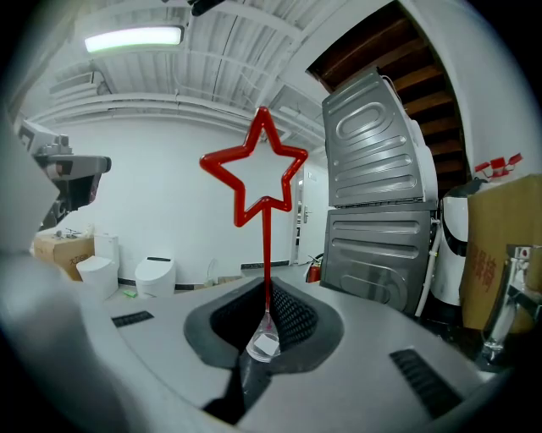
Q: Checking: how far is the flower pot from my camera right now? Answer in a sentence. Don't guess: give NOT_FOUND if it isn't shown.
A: NOT_FOUND
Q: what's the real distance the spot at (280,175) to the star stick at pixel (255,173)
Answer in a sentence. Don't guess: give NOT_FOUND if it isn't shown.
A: They're about 0.49m apart.
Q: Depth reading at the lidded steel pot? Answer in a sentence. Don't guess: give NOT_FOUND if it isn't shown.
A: NOT_FOUND
